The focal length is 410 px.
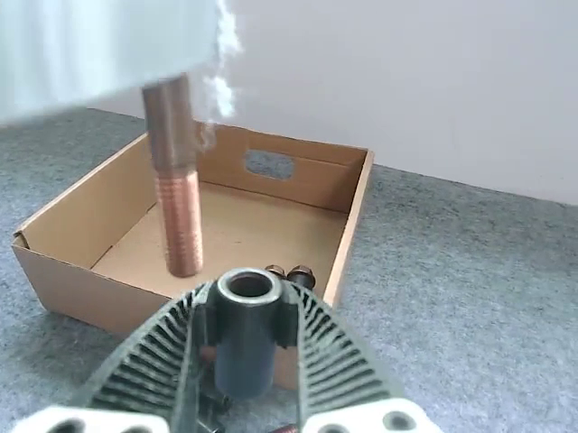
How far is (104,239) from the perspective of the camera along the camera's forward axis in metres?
0.321

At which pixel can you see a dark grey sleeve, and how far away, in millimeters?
(246, 329), 107 millimeters

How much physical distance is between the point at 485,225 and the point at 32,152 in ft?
1.564

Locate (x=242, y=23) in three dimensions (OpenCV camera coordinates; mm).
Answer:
(-41, -189, 417)

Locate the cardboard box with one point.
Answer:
(81,212)

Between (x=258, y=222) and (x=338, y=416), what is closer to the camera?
(x=338, y=416)

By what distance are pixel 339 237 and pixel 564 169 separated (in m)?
0.225

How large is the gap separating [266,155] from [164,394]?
1.258 ft

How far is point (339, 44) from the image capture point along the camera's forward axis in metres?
0.397

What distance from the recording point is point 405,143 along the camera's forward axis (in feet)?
1.401

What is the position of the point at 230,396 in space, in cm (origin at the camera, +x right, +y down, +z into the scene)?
(-1.5, 5.4, 11.9)

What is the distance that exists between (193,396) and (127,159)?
0.272 meters

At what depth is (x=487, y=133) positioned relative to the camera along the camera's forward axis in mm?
393

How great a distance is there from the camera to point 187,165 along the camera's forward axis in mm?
87

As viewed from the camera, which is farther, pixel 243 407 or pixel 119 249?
pixel 119 249

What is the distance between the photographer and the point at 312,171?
0.368 m

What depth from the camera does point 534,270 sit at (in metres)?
0.326

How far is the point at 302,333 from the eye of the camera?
99 mm

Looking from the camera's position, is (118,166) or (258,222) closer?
(118,166)
